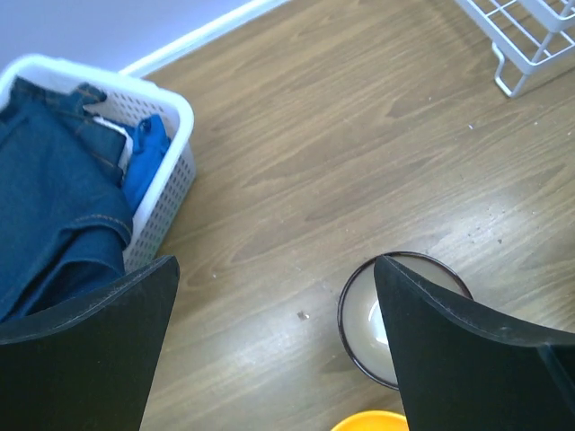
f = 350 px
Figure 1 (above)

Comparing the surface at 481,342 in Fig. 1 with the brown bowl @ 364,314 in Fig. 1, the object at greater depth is the brown bowl @ 364,314 in Fig. 1.
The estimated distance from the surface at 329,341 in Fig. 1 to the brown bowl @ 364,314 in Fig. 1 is 1.7 inches.
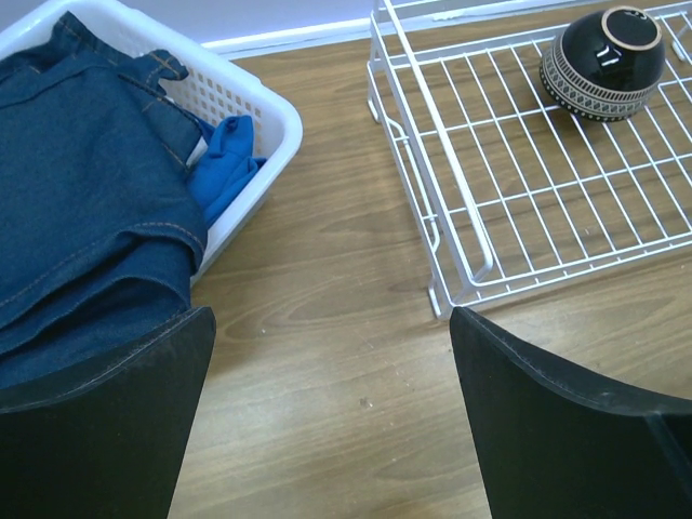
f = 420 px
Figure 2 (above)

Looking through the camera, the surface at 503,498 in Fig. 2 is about 4.1 inches away.
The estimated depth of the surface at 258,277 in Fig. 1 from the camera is 15.2 inches.
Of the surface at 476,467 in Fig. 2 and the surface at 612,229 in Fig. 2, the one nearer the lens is the surface at 476,467 in Fig. 2.
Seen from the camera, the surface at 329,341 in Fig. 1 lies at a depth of 13.9 inches.
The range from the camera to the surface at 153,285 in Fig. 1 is 4.8 inches.
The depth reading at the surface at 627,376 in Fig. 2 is 14.7 inches.
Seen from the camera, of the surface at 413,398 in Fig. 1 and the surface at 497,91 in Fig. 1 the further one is the surface at 497,91 in Fig. 1.
